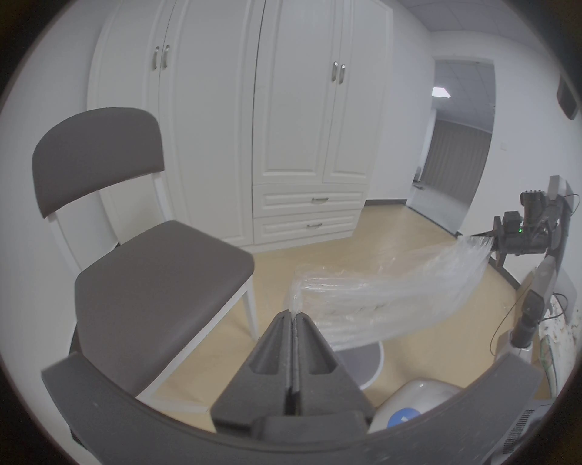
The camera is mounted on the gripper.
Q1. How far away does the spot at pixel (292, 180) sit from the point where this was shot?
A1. Around 31.6 in.

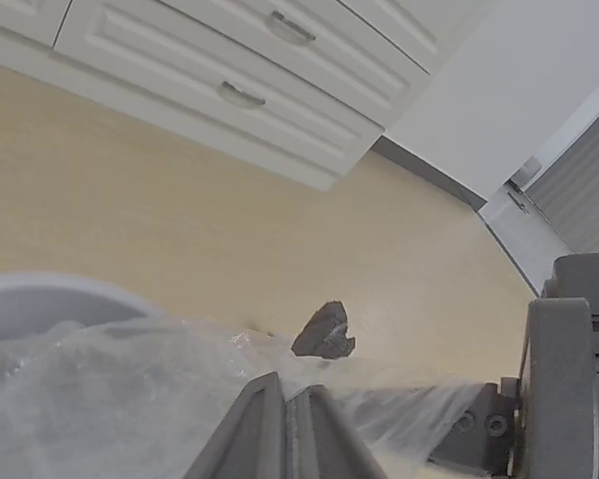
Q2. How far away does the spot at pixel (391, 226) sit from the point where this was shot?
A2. Around 50.3 in.

